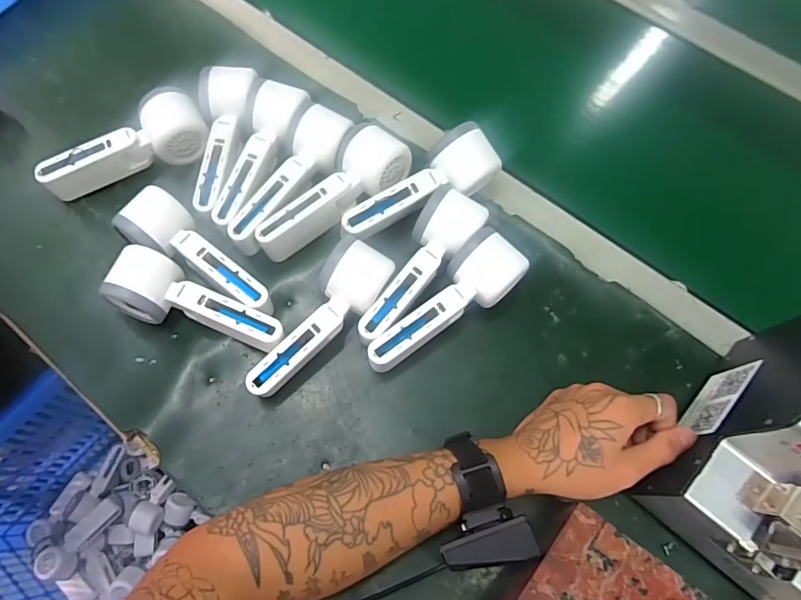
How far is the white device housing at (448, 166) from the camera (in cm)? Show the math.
Edges: (348, 235), (482, 130)
Physical size ≈ 16.5 cm
Apparent size = √((482 − 348)² + (235 − 130)²) = 170 px
Focal length ≈ 490 px
Distance from the camera = focal length × physical size ÷ apparent size = 490 × 16.5 ÷ 170 = 47.6 cm
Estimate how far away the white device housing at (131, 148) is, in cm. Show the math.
Edges: (58, 198), (199, 109)
Physical size ≈ 17.3 cm
Apparent size = √((199 − 58)² + (198 − 109)²) = 167 px
Distance from the camera = focal length × physical size ÷ apparent size = 490 × 17.3 ÷ 167 = 50.8 cm
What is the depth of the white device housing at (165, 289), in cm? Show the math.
Edges: (113, 263), (267, 351)
Physical size ≈ 16.3 cm
Apparent size = √((267 − 113)² + (351 − 263)²) = 177 px
Distance from the camera = focal length × physical size ÷ apparent size = 490 × 16.3 ÷ 177 = 45.1 cm
